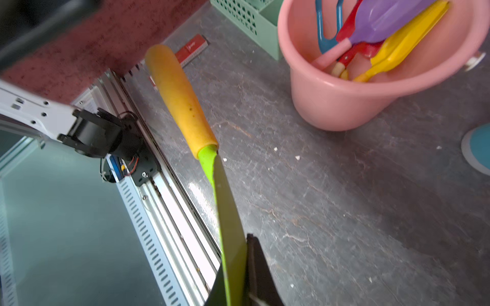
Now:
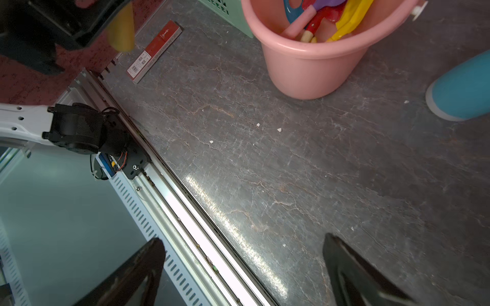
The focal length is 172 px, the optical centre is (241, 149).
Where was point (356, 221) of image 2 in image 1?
[375, 272]
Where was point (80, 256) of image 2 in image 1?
[74, 259]
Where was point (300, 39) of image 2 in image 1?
[331, 71]
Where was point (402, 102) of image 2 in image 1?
[434, 147]
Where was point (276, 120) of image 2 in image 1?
[294, 147]
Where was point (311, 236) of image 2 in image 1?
[323, 280]
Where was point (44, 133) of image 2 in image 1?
[60, 135]
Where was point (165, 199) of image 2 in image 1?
[170, 213]
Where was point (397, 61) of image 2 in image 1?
[430, 103]
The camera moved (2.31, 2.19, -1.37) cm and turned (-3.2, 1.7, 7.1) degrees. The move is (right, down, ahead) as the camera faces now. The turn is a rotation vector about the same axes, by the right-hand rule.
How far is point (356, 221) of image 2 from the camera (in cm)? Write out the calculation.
In image 1: (375, 272)
Lens distortion: small, but non-square pixels can throw off triangulation
Depth ≈ 31.1 cm
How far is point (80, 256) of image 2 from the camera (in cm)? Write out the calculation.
In image 1: (74, 259)
Lens distortion: small, but non-square pixels can throw off triangulation
Depth ≈ 42.9 cm
